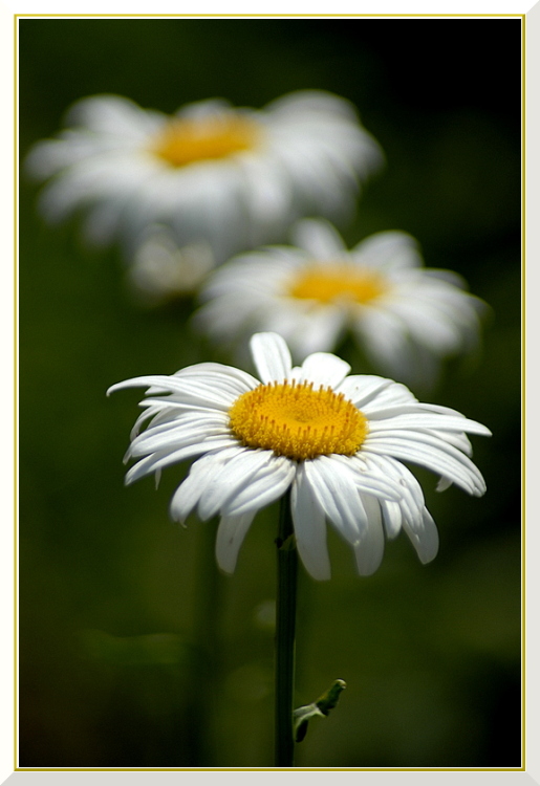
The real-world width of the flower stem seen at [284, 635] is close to 3mm.
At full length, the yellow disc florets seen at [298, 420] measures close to 25mm.
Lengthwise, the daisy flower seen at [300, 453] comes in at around 66mm.
